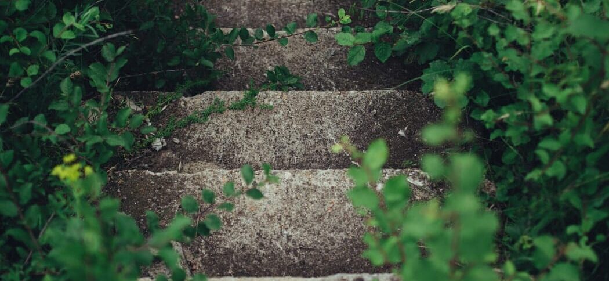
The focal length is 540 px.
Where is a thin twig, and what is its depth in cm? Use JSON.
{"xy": [67, 56], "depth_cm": 106.8}
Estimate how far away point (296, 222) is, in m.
1.225
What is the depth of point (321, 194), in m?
1.253
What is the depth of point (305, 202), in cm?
124.7
